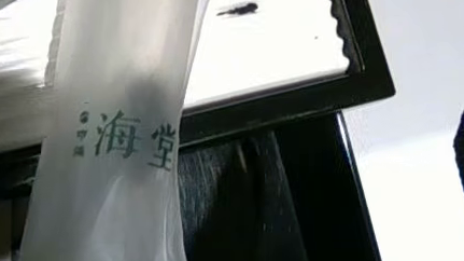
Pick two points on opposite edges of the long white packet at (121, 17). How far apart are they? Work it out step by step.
Actual size: about 3.0 cm
Endpoints: (60, 10), (200, 27)
Apparent size = sqrt((200 - 60)^2 + (27 - 10)^2) = 141 px
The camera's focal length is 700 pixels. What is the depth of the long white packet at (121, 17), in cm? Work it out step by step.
Distance from the camera = focal length * actual size / apparent size = 700 * 3.0 / 141 = 14.9 cm
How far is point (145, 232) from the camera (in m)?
0.138
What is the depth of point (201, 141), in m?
0.160
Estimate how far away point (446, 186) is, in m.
0.397
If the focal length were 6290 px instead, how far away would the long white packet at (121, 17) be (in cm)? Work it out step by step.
Distance from the camera = focal length * actual size / apparent size = 6290 * 3.0 / 141 = 133.8 cm
